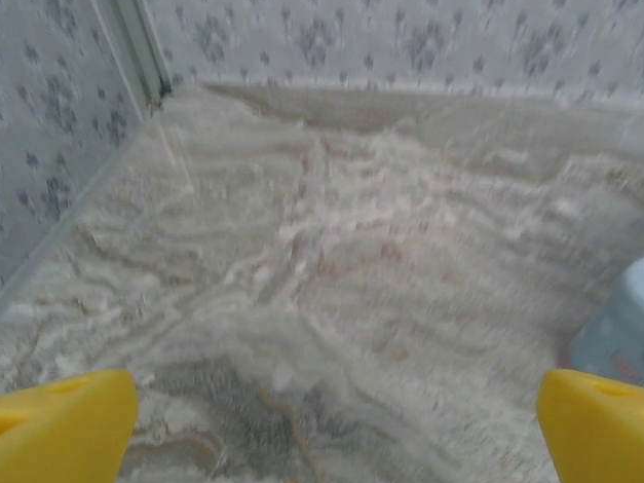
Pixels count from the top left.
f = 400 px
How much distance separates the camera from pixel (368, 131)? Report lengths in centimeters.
It's about 37.2 cm away.

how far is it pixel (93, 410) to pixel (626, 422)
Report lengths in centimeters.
9.7 cm or so.

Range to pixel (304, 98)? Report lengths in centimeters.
The depth is 41.6 cm.

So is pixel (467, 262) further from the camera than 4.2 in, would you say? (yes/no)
Yes.

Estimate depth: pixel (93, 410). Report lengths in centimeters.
8.0 cm.

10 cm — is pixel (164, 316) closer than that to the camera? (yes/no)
No.

